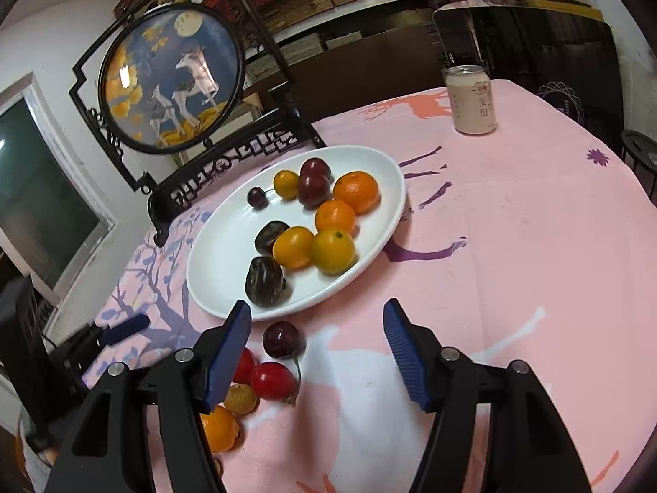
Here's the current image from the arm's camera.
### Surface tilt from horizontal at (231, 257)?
7 deg.

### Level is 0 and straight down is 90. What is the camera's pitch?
41 deg.

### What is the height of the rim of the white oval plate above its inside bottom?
0.030m.

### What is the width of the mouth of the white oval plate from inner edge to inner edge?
0.247m.

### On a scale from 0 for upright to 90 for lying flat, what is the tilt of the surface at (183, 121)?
2 deg.

